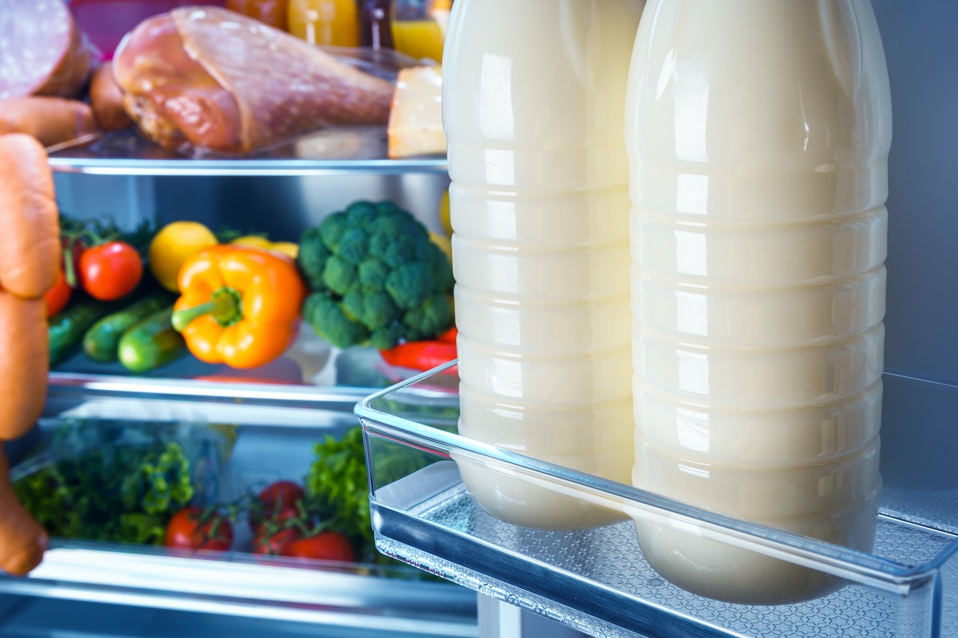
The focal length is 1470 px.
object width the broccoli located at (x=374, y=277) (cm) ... 13
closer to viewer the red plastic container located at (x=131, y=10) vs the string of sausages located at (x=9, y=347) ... string of sausages
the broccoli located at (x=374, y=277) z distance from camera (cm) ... 111
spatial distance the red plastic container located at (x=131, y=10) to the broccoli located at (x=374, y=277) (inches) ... 14
